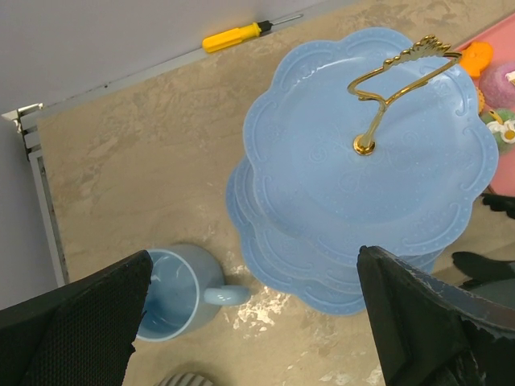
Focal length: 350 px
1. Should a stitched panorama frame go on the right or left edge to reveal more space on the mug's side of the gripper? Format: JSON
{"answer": "left"}
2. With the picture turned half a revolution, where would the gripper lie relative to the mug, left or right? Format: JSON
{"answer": "left"}
